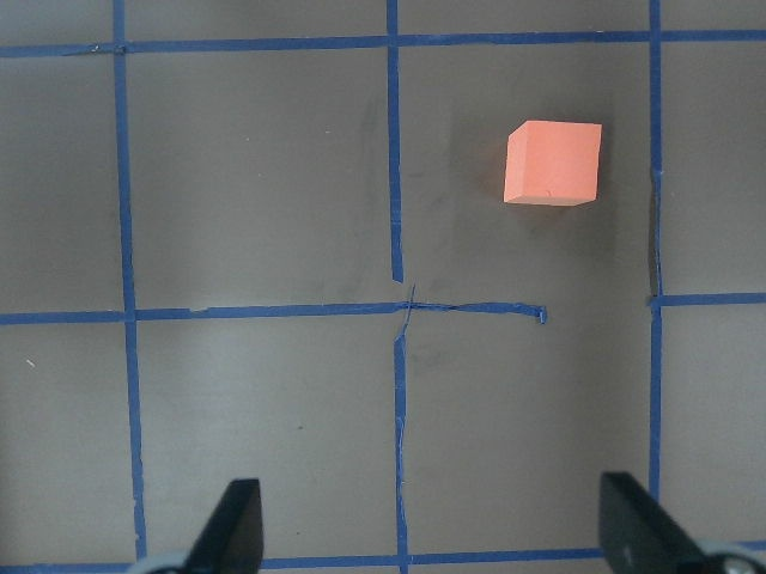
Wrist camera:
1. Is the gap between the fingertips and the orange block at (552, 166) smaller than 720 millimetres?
yes
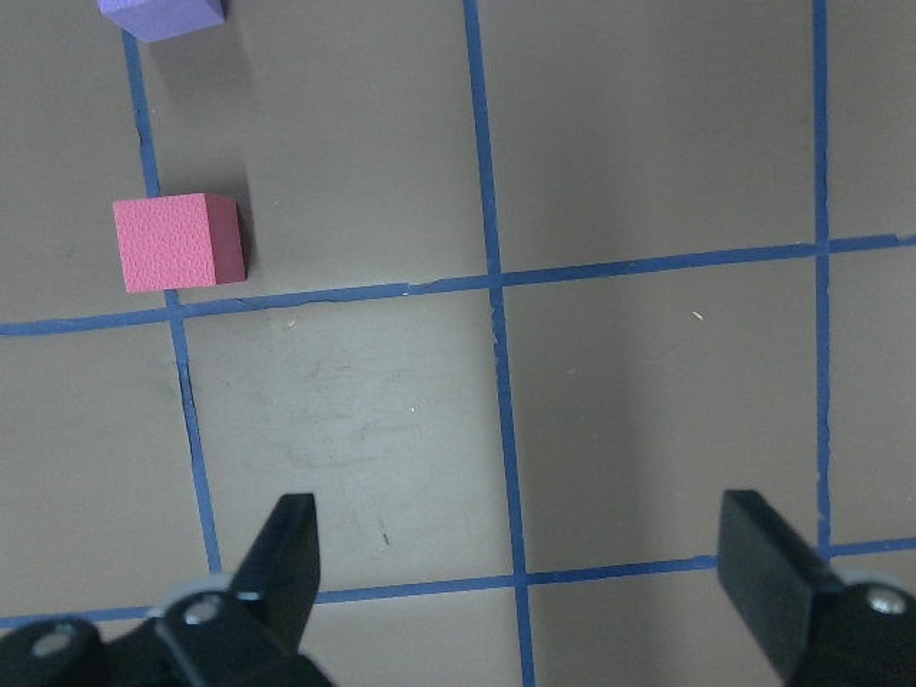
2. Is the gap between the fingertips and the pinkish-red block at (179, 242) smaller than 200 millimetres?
no
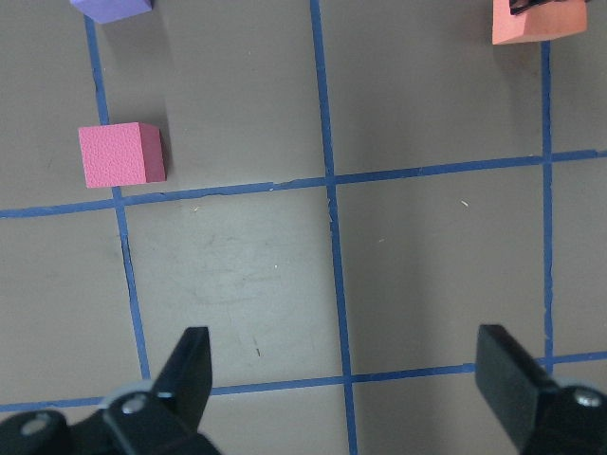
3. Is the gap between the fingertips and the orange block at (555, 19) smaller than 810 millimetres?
yes
